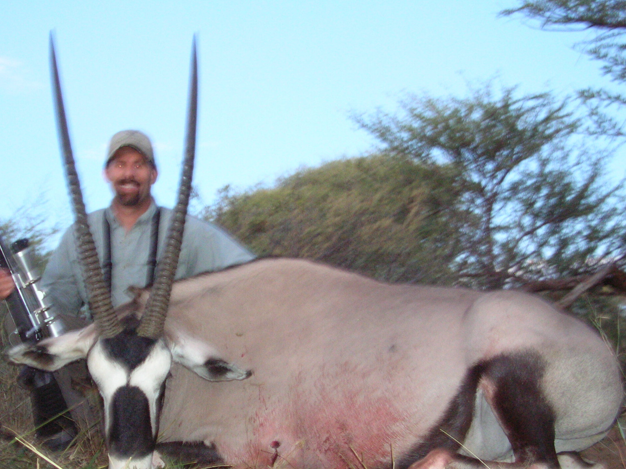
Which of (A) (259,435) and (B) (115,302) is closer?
(A) (259,435)

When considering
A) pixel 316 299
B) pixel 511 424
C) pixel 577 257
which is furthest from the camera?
pixel 577 257

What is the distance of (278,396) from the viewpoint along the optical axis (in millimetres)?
3254

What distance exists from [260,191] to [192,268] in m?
3.00

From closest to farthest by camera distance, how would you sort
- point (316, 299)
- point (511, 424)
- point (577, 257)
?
point (511, 424), point (316, 299), point (577, 257)

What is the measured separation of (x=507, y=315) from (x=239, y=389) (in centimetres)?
128

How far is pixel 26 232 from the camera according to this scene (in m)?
6.03

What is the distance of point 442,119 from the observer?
23.4 feet

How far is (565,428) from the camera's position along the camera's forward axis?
3.10 meters

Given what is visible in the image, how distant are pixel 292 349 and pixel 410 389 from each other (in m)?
0.60

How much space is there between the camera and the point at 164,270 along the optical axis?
126 inches

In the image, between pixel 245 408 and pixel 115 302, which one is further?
pixel 115 302

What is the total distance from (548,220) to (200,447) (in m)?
4.49

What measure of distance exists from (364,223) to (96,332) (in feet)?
11.3

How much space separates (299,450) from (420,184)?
158 inches

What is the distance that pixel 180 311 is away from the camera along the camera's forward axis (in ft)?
11.3

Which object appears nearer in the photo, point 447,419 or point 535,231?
point 447,419

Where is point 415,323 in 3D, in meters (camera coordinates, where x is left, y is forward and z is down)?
(-0.47, 3.21, 0.40)

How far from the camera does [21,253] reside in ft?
13.2

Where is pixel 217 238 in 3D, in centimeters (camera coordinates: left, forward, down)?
(57, 419, 3)

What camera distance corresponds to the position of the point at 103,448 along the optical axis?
3652 mm

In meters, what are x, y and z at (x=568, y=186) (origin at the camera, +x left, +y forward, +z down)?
(-2.44, 6.77, -0.46)

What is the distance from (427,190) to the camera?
6620 millimetres
